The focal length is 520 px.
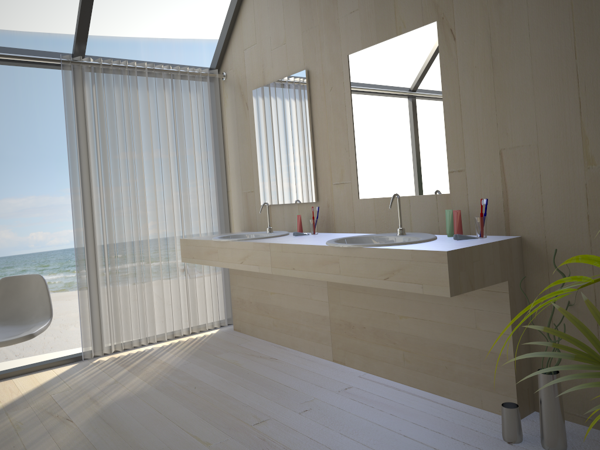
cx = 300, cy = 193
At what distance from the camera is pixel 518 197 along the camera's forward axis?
7.52 feet

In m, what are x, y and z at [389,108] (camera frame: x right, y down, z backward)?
(0.49, -0.47, -2.87)

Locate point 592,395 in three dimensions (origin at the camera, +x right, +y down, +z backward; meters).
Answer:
(1.18, 0.81, -2.09)

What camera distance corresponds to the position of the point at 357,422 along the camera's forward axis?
90.8 inches

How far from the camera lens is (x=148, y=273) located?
12.5ft

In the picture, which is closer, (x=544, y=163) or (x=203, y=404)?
(x=544, y=163)

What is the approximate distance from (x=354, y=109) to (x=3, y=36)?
40.5 ft

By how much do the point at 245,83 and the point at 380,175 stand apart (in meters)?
1.58

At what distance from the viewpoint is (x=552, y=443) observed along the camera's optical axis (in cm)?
194

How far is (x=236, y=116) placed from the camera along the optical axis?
417 centimetres

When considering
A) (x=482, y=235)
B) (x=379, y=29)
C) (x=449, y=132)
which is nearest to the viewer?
(x=482, y=235)

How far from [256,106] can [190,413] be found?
2189 mm

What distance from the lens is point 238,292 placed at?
4026 mm

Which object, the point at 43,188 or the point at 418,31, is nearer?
the point at 418,31

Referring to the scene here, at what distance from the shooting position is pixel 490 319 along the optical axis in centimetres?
229

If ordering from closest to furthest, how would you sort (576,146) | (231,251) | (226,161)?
(576,146)
(231,251)
(226,161)

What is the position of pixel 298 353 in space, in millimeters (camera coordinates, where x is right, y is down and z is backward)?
(-10, 1044, -3390)

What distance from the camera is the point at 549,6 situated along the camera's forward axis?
214 centimetres

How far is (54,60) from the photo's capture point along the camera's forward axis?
11.4ft

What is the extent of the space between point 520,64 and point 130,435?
240 centimetres

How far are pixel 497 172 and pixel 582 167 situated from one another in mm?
373

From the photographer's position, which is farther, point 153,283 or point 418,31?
point 153,283

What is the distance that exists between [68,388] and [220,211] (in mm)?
1700
